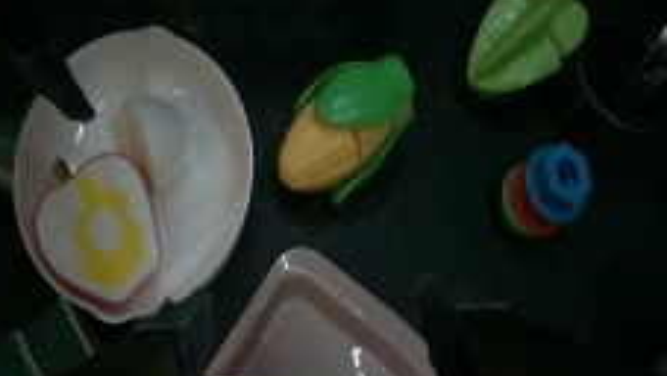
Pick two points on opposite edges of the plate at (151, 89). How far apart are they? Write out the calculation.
Real size ≈ 11.6 cm
Edge pixels: (17, 212), (248, 135)
Size in pixels = √((248 − 17)² + (212 − 135)²) = 243 px
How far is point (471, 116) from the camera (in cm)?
29.7
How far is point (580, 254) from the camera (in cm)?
27.6
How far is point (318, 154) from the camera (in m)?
0.246
